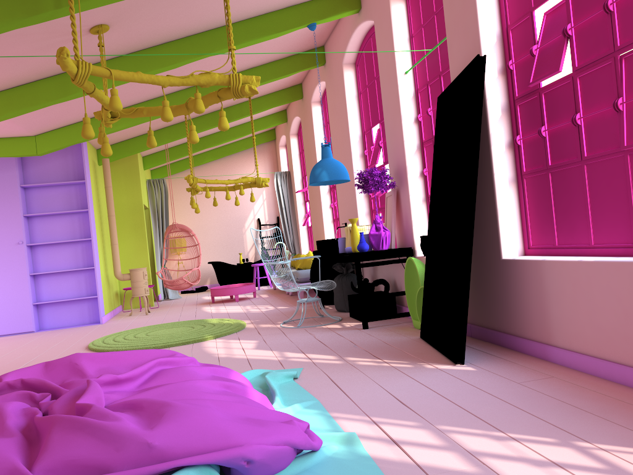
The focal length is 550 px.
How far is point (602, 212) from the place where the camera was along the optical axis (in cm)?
347

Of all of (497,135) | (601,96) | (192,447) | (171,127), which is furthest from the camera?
(171,127)

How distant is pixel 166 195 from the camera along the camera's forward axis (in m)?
12.6

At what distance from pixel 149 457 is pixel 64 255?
7.96 metres

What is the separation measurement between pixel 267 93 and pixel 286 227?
3529mm

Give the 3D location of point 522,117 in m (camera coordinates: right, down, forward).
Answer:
(1.58, -0.96, 4.19)

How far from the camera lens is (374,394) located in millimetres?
3418

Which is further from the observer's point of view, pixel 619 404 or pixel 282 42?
pixel 282 42

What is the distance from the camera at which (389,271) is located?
690 centimetres

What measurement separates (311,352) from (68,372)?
2332 mm

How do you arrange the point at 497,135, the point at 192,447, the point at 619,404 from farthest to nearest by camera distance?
the point at 497,135 > the point at 619,404 > the point at 192,447

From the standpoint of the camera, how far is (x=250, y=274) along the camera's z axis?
44.4 ft

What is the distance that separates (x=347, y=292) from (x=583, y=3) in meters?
4.59

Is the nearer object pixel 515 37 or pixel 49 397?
pixel 49 397

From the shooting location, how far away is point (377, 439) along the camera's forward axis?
2676mm

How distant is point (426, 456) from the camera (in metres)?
2.42

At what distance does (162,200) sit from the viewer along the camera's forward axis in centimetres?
1253

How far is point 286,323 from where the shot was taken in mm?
6848

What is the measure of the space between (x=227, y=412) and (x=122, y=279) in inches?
313

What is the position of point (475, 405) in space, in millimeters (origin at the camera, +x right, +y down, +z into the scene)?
(879, 892, 3026)

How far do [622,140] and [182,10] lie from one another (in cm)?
447

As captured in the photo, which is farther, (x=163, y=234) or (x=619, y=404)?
(x=163, y=234)

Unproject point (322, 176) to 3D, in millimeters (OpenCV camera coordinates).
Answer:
(79, -814, 6638)
